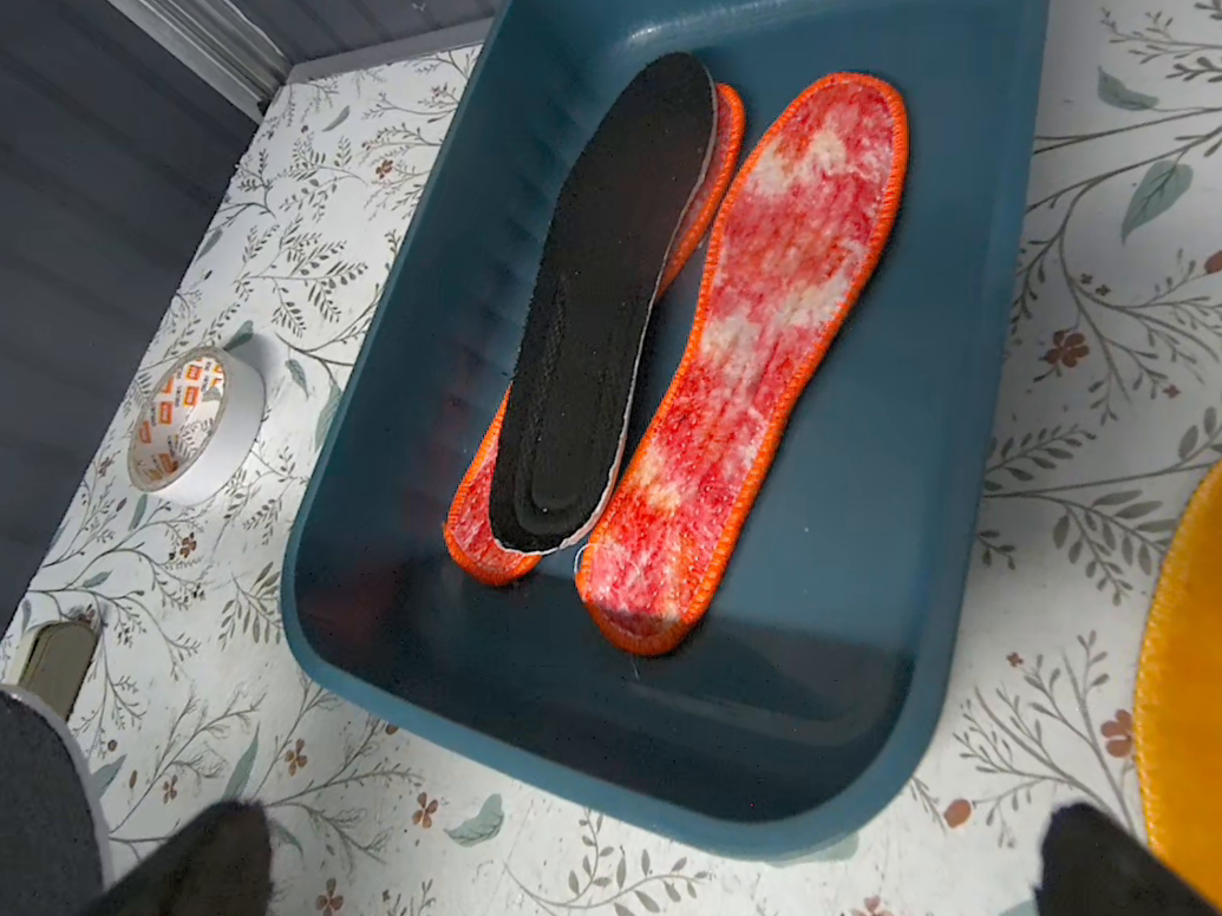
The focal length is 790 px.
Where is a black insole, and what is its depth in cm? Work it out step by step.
Location: (635, 176)
Edges: (523, 551), (669, 55)
Apparent size = sqrt((669 - 523)^2 + (551 - 55)^2) = 517 px
Actual size: about 23.1 cm
Depth = focal length * actual size / apparent size = 790 * 23.1 / 517 = 35.3 cm
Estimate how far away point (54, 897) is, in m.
0.19
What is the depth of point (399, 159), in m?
0.52
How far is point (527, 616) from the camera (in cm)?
32.7
